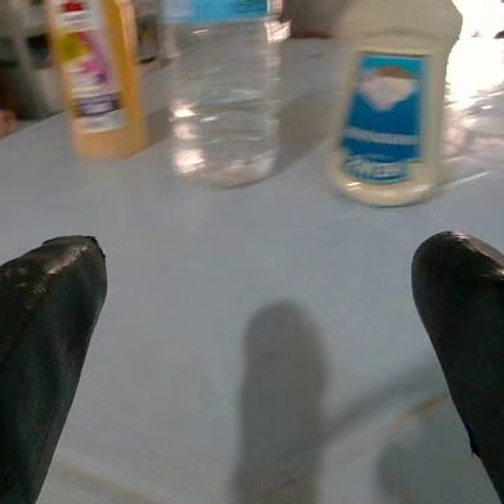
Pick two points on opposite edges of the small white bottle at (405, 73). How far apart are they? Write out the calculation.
Actual size ≈ 4.6 cm
Edges: (350, 69), (445, 77)
Apparent size = sqrt((445 - 350)^2 + (77 - 69)^2) = 95 px
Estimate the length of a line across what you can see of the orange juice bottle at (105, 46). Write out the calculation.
Actual size ≈ 5.3 cm
Edges: (55, 54), (135, 42)
Apparent size = sqrt((135 - 55)^2 + (54 - 42)^2) = 81 px
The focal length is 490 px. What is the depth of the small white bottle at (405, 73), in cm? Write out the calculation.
Distance = focal length * actual size / apparent size = 490 * 4.6 / 95 = 23.7 cm
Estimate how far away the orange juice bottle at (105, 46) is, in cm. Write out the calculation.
Distance = focal length * actual size / apparent size = 490 * 5.3 / 81 = 32.1 cm
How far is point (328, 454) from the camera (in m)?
0.135
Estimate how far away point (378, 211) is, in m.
0.254
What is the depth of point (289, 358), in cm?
16.6
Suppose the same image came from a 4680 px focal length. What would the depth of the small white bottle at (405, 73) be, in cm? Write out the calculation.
Distance = focal length * actual size / apparent size = 4680 * 4.6 / 95 = 226.6 cm
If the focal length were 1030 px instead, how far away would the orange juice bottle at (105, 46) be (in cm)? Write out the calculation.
Distance = focal length * actual size / apparent size = 1030 * 5.3 / 81 = 67.4 cm
